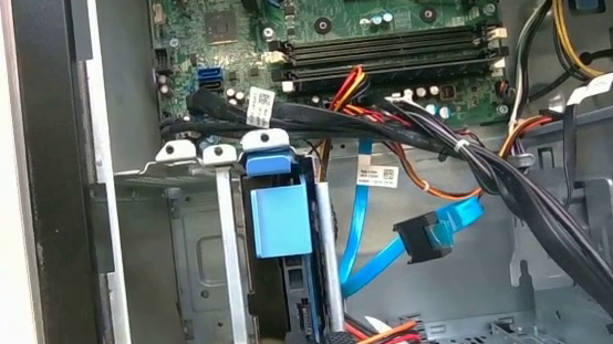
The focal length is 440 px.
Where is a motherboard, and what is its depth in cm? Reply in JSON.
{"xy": [274, 2], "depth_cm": 29.7}
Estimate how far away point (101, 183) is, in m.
0.15
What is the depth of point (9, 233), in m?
0.32
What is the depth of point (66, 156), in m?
0.15
